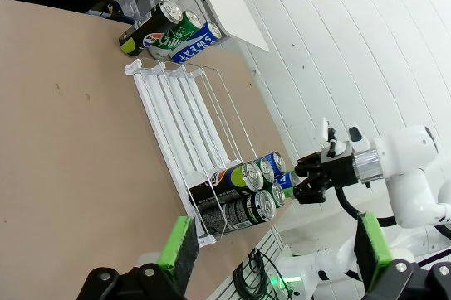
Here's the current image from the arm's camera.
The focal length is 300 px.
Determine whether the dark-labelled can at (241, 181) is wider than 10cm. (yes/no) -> no
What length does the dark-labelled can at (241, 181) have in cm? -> 13.5cm
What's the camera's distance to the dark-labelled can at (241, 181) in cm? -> 49.2cm
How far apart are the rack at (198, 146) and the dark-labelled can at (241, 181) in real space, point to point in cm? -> 19.6cm
